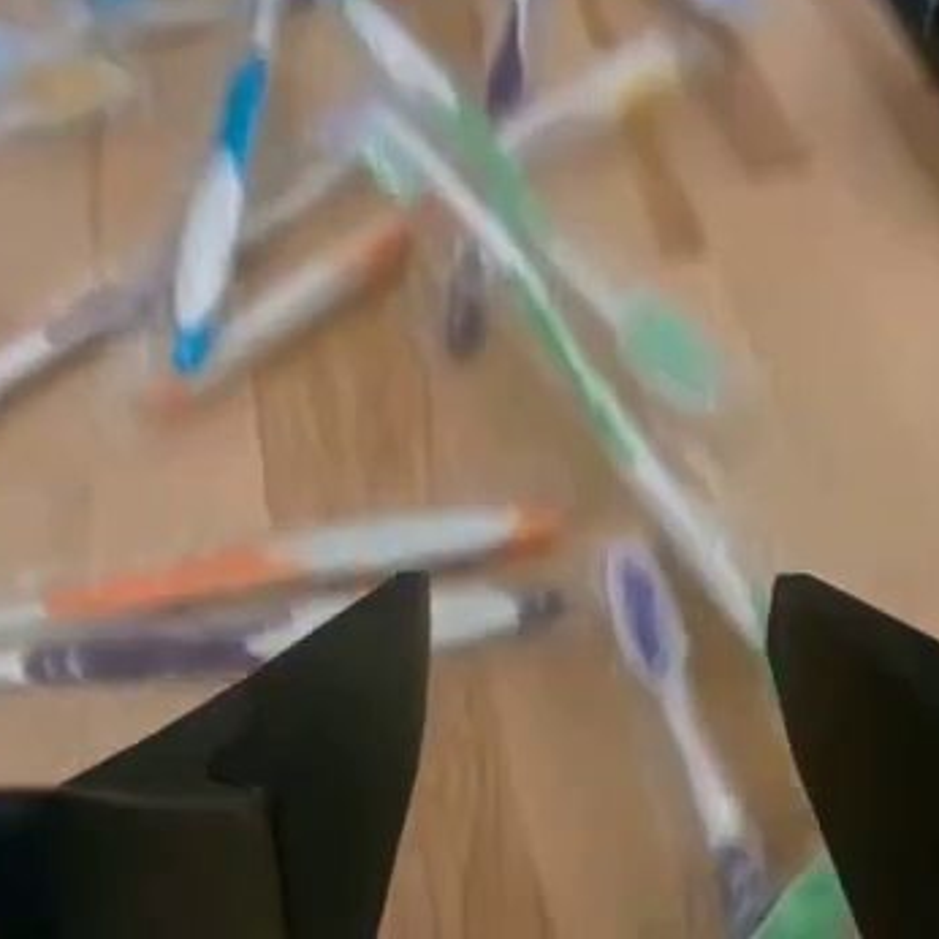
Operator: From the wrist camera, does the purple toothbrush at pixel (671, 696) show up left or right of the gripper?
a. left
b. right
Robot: b
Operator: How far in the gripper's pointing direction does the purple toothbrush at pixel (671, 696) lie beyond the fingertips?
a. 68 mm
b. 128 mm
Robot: a
